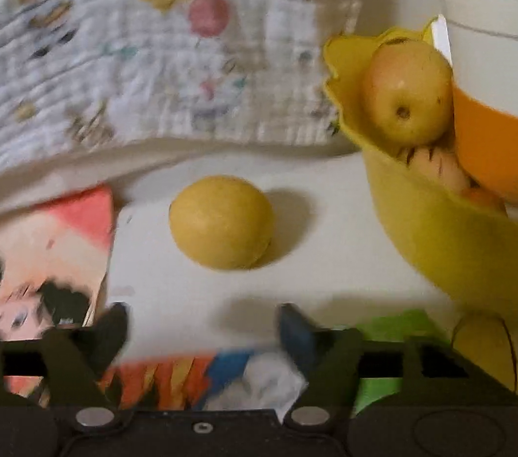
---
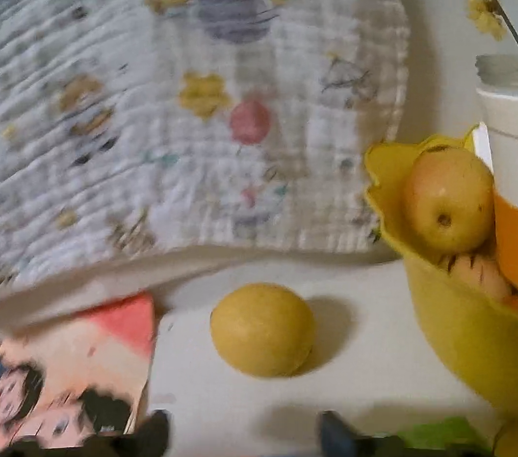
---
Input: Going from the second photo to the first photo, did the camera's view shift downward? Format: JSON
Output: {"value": "yes"}
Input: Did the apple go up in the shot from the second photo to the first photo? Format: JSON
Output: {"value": "yes"}
